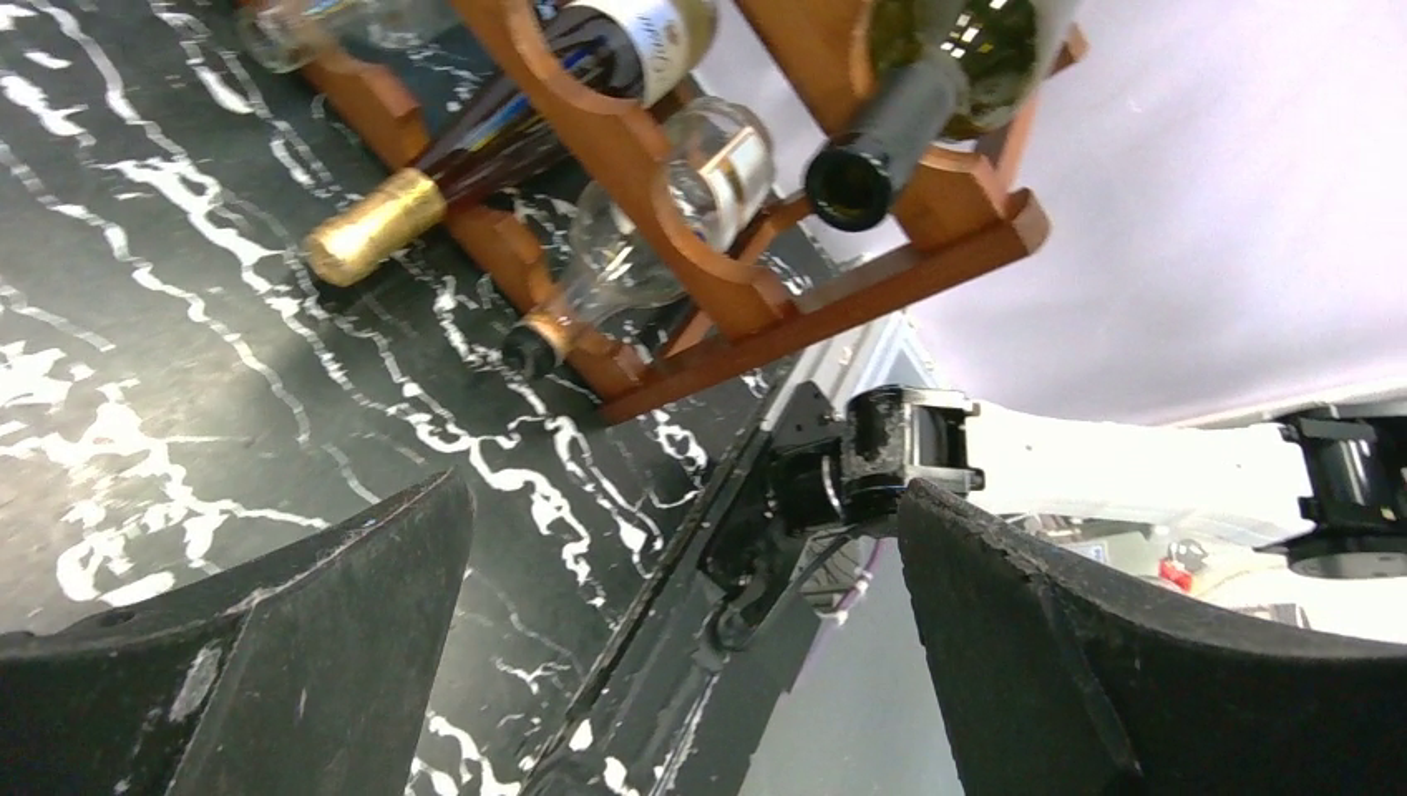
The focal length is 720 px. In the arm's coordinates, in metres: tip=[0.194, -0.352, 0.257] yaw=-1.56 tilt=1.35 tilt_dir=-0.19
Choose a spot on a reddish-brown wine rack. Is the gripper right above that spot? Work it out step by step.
Reddish-brown wine rack: at (974, 224)
Where the gripper would land: (320, 599)
Gap right in the image ≈ 0.132 m
Gap up in the image ≈ 0.126 m
Image right, in the arm's axes = (cos(yaw), sin(yaw)) = (cos(-1.56), sin(-1.56)) = (0.011, -1.000)
Image up, in the arm's axes = (-sin(yaw), cos(yaw)) = (1.000, 0.011)
Move = gap right × image right + gap up × image up = 0.132 × (0.011, -1.000) + 0.126 × (1.000, 0.011) = (0.127, -0.131) m
New position = tip + move = (0.194, -0.352) + (0.127, -0.131) = (0.321, -0.483) m
Distance to move = √(0.127² + (-0.131)²) = 0.182 m
Lined up (within 0.02 m)? 0.182 ≥ 0.02, so no
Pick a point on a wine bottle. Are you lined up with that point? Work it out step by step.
Wine bottle: at (628, 45)
Where the gripper would land: (320, 599)
Gap right in the image ≈ 0.082 m
Gap up in the image ≈ 0.315 m
Image right, in the arm's axes = (cos(yaw), sin(yaw)) = (cos(-1.56), sin(-1.56)) = (0.011, -1.000)
Image up, in the arm's axes = (-sin(yaw), cos(yaw)) = (1.000, 0.011)
Move = gap right × image right + gap up × image up = 0.082 × (0.011, -1.000) + 0.315 × (1.000, 0.011) = (0.316, -0.079) m
New position = tip + move = (0.194, -0.352) + (0.316, -0.079) = (0.510, -0.431) m
Distance to move = √(0.316² + (-0.079)²) = 0.326 m
Lined up (within 0.02 m)? 0.326 ≥ 0.02, so no
